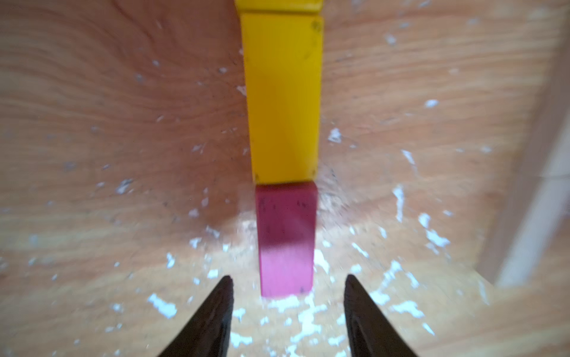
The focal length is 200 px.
Can I get the width of the magenta block at pixel (285, 238), in centimeters? Tell me briefly.
Roughly 2.8 cm.
Estimate the distance that separates the yellow block at pixel (284, 98) and the magenta block at pixel (285, 238). Use centimeters. Tell me briefly.
roughly 6.0 cm
